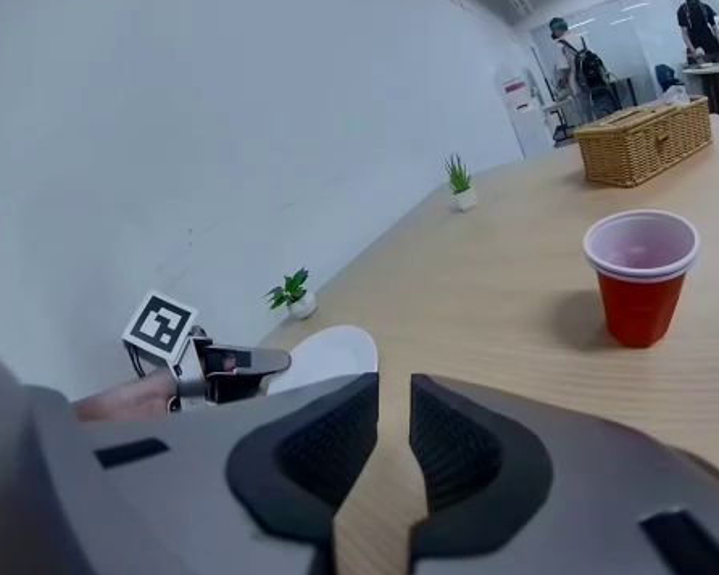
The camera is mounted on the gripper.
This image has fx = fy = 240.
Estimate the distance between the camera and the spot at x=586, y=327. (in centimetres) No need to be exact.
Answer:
The depth is 15 centimetres.
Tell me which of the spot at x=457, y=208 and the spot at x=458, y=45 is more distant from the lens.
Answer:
The spot at x=458, y=45, by depth.
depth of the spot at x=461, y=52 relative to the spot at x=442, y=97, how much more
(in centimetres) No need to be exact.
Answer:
20 centimetres, approximately.
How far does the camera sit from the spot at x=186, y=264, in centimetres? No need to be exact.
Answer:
50 centimetres or so.
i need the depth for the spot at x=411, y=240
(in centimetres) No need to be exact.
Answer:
It's 55 centimetres away.
